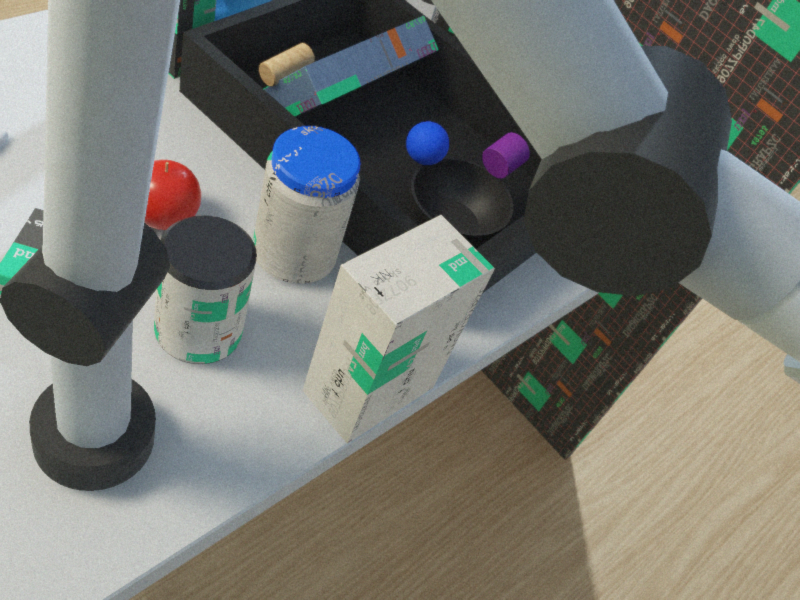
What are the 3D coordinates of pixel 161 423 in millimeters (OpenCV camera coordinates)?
(-188, 97, 697)

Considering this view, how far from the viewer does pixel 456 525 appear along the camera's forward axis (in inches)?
67.89

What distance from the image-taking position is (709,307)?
227.8 centimetres

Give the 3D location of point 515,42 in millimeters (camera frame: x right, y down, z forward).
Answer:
(38, -86, 294)

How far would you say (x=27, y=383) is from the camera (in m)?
0.69

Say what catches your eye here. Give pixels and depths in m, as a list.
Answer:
- bowl (462,198): 0.926 m
- box (353,67): 0.898 m

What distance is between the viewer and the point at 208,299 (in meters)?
0.67

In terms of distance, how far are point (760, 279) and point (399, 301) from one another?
1.026ft

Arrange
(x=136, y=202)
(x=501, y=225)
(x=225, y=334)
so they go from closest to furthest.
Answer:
(x=136, y=202)
(x=225, y=334)
(x=501, y=225)

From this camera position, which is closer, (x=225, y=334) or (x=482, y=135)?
(x=225, y=334)

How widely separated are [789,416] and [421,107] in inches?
59.60

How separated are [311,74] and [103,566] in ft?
1.61

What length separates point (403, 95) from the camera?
1018 millimetres

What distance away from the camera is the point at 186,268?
658mm

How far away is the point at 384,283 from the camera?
2.026 ft

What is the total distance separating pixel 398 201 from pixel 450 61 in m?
0.19

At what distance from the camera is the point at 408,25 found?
0.95 metres

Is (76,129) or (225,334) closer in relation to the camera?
(76,129)
